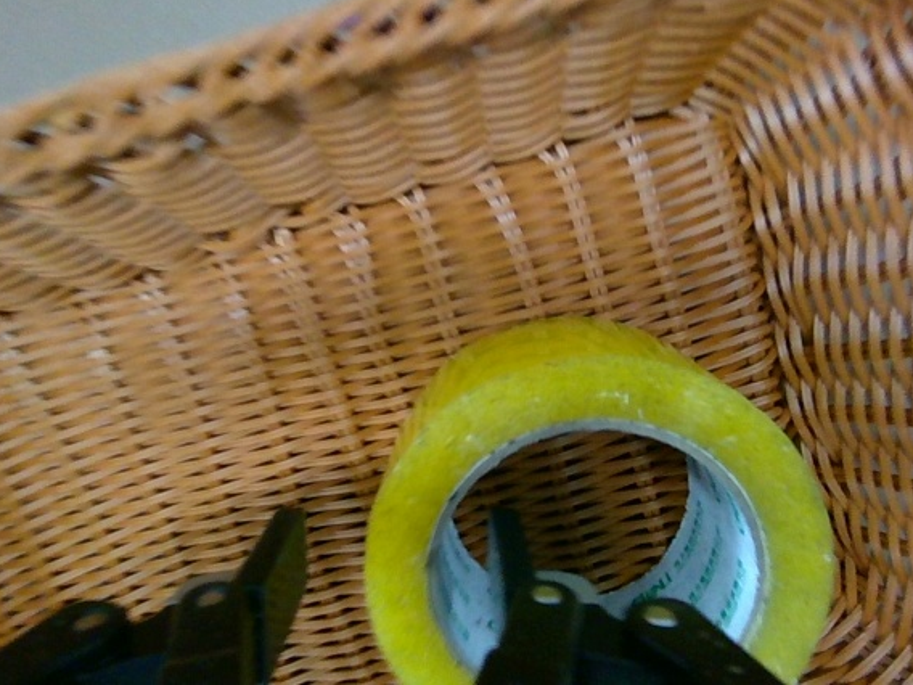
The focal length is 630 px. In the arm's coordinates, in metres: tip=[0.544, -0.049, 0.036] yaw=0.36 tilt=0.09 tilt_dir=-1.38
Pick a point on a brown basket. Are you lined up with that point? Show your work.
Brown basket: pixel (201, 266)
Spot straight below the gripper: (395, 541)
Gap right in the picture ≈ -0.060 m
Gap up in the picture ≈ 0.070 m
Picture right, in the arm's axes = (cos(yaw), sin(yaw)) = (cos(0.36), sin(0.36)) = (0.936, 0.352)
Picture up, in the arm's axes = (-sin(yaw), cos(yaw)) = (-0.352, 0.936)
Move = gap right · picture right + gap up · picture up = -0.060 · (0.936, 0.352) + 0.070 · (-0.352, 0.936) = (-0.081, 0.044) m
New position = tip + move = (0.544, -0.049) + (-0.081, 0.044) = (0.463, -0.005) m
Length of the move = √((-0.081)² + 0.044²) = 0.092 m
Lined up (within 0.02 m)? 0.092 ≥ 0.02, so no
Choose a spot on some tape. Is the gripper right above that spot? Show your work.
Tape: pixel (748, 557)
Spot straight below the gripper: (395, 541)
Gap right in the picture ≈ 0.090 m
Gap up in the picture ≈ -0.001 m
Picture right, in the arm's axes = (cos(yaw), sin(yaw)) = (cos(0.36), sin(0.36)) = (0.936, 0.352)
Picture up, in the arm's axes = (-sin(yaw), cos(yaw)) = (-0.352, 0.936)
Move = gap right · picture right + gap up · picture up = 0.090 · (0.936, 0.352) + (-0.001) · (-0.352, 0.936) = (0.085, 0.031) m
New position = tip + move = (0.544, -0.049) + (0.085, 0.031) = (0.629, -0.018) m
Length of the move = √(0.085² + 0.031²) = 0.090 m
Lined up (within 0.02 m)? 0.090 ≥ 0.02, so no
